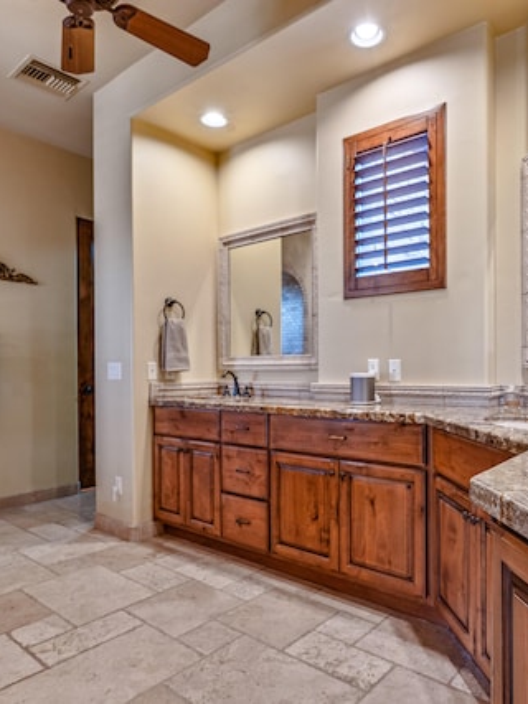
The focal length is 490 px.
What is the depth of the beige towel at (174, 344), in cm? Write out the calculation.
Edges: (172, 317), (177, 372)
Physical span ≈ 37.4 cm
Apparent span = sqrt((177 - 172)^2 + (372 - 317)^2) = 55 px
Depth = focal length * physical span / apparent span = 490 * 37.4 / 55 = 333.2 cm
